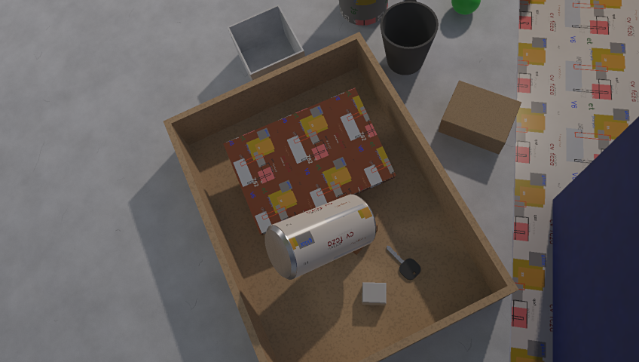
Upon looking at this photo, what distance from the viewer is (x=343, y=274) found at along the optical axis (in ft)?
2.24

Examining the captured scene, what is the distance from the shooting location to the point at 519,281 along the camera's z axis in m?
1.56

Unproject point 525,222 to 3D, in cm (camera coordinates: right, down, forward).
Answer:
(64.5, 13.1, 161.8)

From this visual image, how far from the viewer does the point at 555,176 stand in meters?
1.66

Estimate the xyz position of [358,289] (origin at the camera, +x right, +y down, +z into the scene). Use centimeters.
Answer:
(5.1, 14.2, 67.3)

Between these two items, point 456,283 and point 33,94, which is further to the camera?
point 33,94

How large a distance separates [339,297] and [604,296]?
32.00 inches

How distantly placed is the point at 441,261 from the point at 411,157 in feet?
0.49

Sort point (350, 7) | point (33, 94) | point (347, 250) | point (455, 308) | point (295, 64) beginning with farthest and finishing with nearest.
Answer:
point (33, 94), point (350, 7), point (295, 64), point (455, 308), point (347, 250)

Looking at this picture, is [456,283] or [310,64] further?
[310,64]

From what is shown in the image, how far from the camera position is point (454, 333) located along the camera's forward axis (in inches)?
25.45

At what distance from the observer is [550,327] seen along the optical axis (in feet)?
4.93

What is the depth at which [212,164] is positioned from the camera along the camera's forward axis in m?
0.76

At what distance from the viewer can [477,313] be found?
0.65 meters

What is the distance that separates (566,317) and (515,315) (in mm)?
153

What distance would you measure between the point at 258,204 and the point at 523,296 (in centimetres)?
114.9

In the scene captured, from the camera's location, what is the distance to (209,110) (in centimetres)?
71.7
